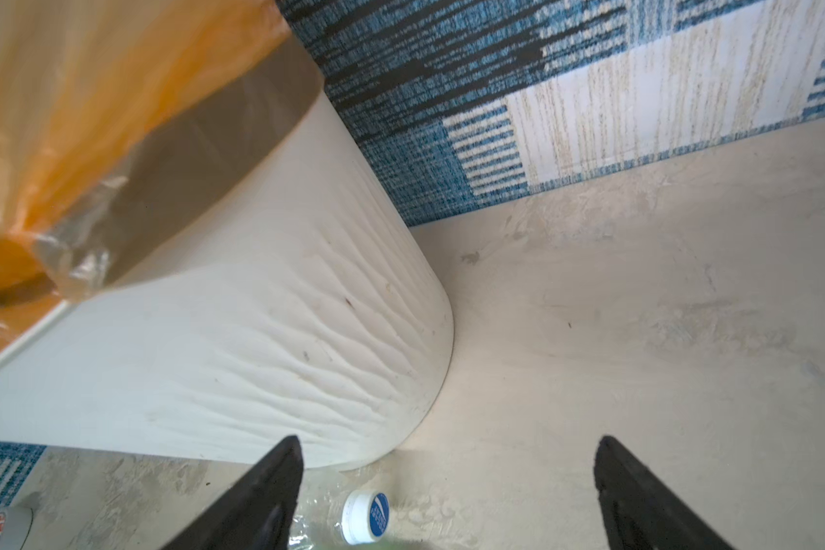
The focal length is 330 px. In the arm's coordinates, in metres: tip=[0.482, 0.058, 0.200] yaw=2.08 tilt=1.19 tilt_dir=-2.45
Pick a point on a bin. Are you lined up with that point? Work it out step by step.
Bin: at (242, 338)
Spot straight below the gripper: (554, 517)
Error right in the image: about -0.094 m
Error up in the image: about 0.051 m
Image right, in the arm's axes = (cos(yaw), sin(yaw)) = (cos(2.08), sin(2.08)) = (-0.487, 0.873)
Image up, in the arm's axes = (-sin(yaw), cos(yaw)) = (-0.873, -0.487)
Move = error right * image right + error up * image up = -0.094 * (-0.487, 0.873) + 0.051 * (-0.873, -0.487) = (0.001, -0.107) m
New position = tip + move = (0.482, 0.058) + (0.001, -0.107) = (0.483, -0.049) m
Length of the move = sqrt(0.001^2 + (-0.107)^2) = 0.107 m
Lined up (within 0.02 m)? 0.107 >= 0.02, so no
